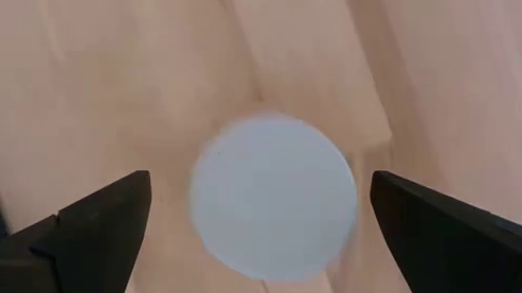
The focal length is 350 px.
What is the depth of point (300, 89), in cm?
15.2
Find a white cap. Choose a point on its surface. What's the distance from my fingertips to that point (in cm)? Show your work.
Where the fingertips would meet: at (265, 183), depth ≈ 10.9 cm
White cap: at (273, 195), depth ≈ 8.9 cm
Forward = object depth − fingertip depth = 8.9 − 10.9 = -2.0 cm
Right of the fingertips ≈ 0.0 cm
Down from the fingertips ≈ 0.0 cm
Distance = √(forward² + right² + down²) = √((-2.0)² + 0.0² + 0.0²) = 2.0 cm
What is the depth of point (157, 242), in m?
0.17
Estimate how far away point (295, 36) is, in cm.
15.1
